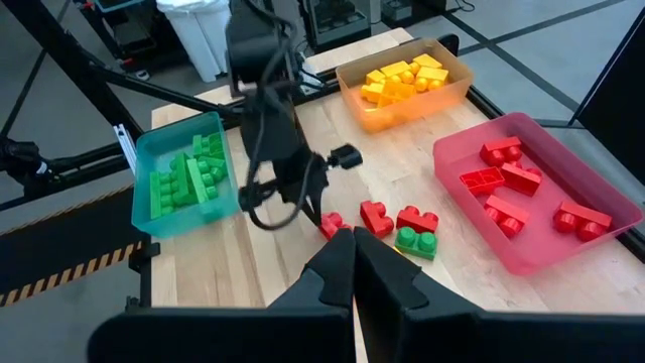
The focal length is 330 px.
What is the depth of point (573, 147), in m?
1.573
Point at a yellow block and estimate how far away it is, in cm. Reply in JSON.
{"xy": [424, 59], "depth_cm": 77.0}
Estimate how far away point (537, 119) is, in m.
1.725
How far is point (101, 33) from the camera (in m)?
2.355
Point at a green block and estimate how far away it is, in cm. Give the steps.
Position in the image: (415, 243)
Endpoints: (396, 237), (436, 247)
Apparent span = √((436 - 396)² + (247 - 237)²) = 41 px
Real span ≈ 6.1 cm
Distance = focal length · real span / apparent span = 330 · 6.1 / 41 = 49.1 cm
